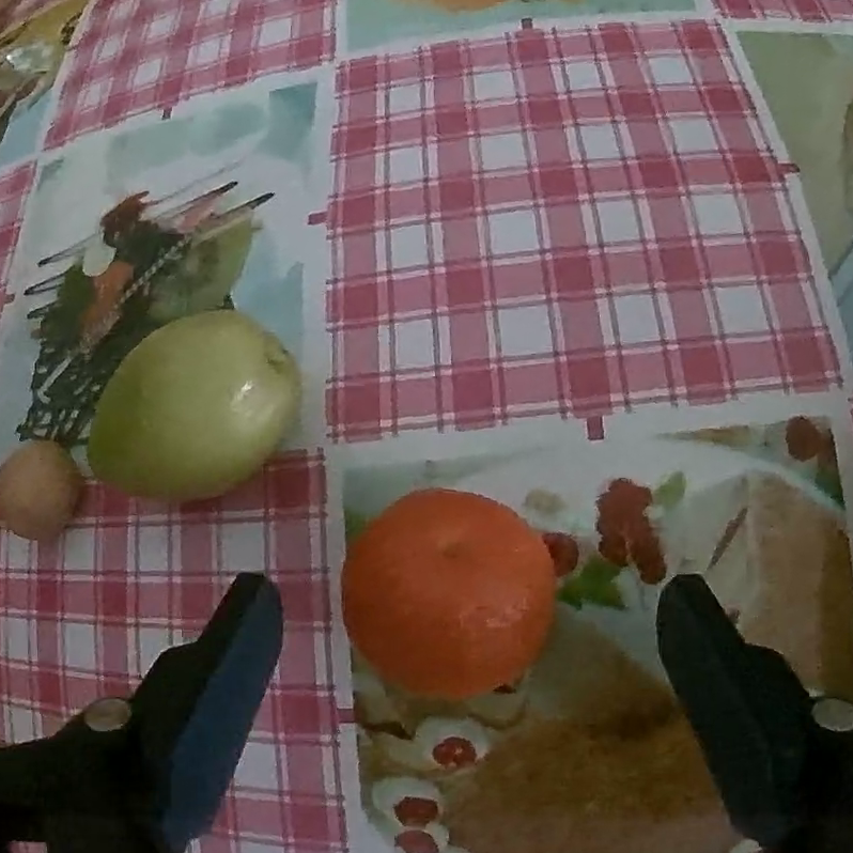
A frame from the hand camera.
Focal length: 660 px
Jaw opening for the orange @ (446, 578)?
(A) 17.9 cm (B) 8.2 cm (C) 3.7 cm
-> C
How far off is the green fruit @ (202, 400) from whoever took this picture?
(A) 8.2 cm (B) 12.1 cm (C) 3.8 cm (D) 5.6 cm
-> B
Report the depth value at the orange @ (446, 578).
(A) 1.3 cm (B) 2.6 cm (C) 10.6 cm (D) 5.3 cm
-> C
